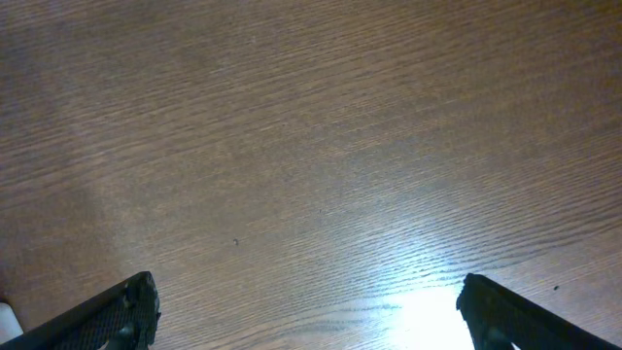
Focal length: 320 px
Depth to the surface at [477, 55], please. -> 23.9 cm from the camera.
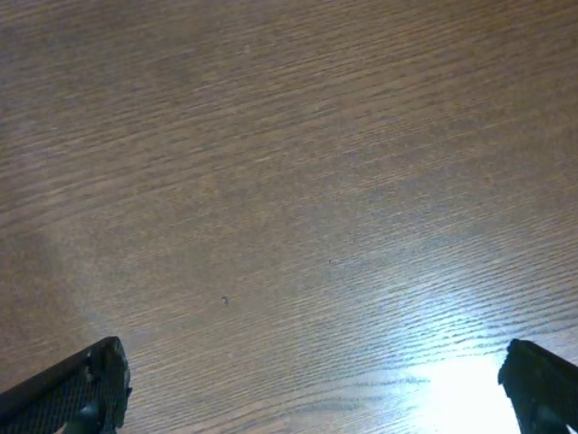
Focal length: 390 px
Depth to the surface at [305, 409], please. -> 25.0 cm from the camera.
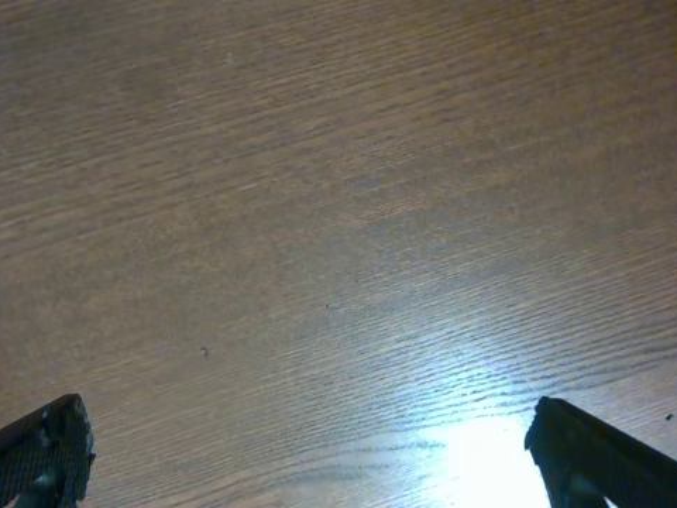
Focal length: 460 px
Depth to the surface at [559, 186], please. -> 25.5 cm from the camera.
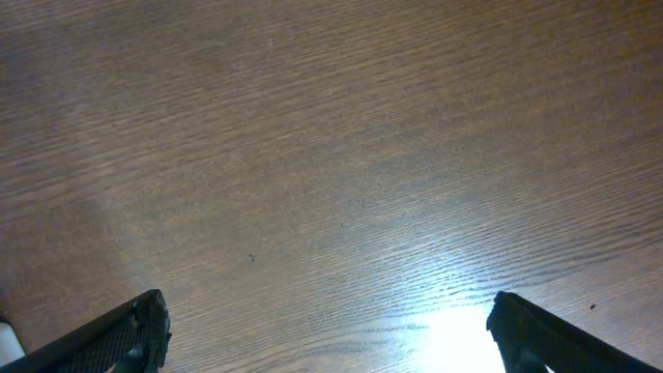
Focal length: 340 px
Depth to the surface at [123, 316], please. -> 7.6 cm from the camera.
